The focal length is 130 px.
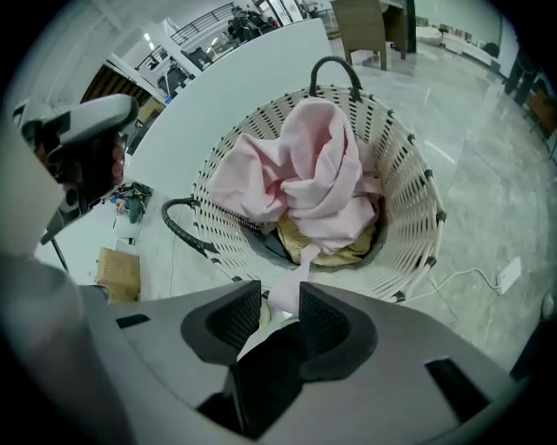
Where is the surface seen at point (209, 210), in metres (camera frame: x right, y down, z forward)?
(-0.151, -0.014, 0.262)

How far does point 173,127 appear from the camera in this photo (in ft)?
1.384

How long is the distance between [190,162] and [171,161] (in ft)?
0.319

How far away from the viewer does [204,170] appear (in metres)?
0.297

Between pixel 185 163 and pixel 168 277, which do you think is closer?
pixel 185 163

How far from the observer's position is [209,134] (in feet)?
1.784

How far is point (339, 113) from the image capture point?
121 mm

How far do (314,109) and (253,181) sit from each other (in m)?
0.155

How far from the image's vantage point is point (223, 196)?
10.19 inches

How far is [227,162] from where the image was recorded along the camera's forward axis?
223 mm

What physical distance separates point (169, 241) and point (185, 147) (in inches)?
39.44

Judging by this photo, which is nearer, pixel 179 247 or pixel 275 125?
pixel 275 125

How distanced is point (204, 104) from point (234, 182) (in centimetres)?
53.8

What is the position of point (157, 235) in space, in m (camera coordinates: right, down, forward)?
(-1.317, 0.202, 1.119)

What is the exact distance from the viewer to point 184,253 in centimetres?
97.3

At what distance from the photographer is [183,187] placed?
632mm

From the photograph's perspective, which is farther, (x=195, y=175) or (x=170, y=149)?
(x=195, y=175)

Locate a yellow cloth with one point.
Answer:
(335, 252)
